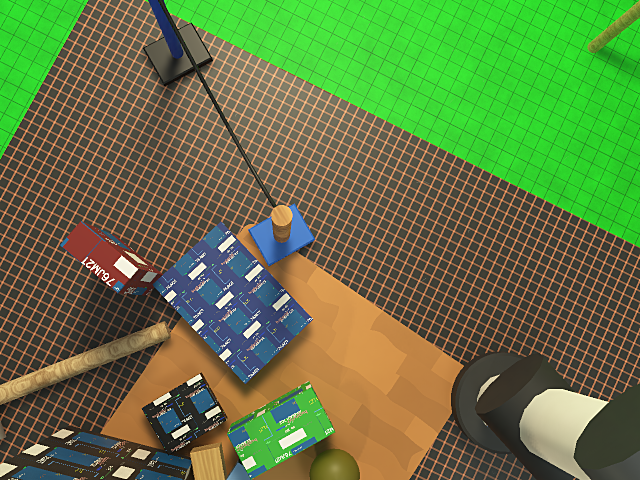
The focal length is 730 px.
distance camera the spot at <611, 389>
A) 103.4 cm
B) 58.6 cm
A)
What is the depth value of the box @ <184, 413>?
A) 54.7 cm
B) 97.2 cm
B)
depth of the spot at <256, 212>
A) 64.6 cm
B) 103.0 cm
B)
Tell me how far it is between the book @ <232, 302> and the box @ <184, 413>.
A) 16.0 cm
B) 10.3 cm
A)
Which one is more in the foreground, the spot at <573, 69> or the book @ <232, 302>?
A) the spot at <573, 69>
B) the book @ <232, 302>
B)
Does the spot at <628, 283> fall at a range of less than 150 cm from the camera?
A) Yes
B) No
A)
Straight-line distance, the spot at <256, 212> to the spot at <205, 388>?
A) 25.1 cm
B) 6.1 cm
C) 9.7 cm
D) 15.6 cm
A)
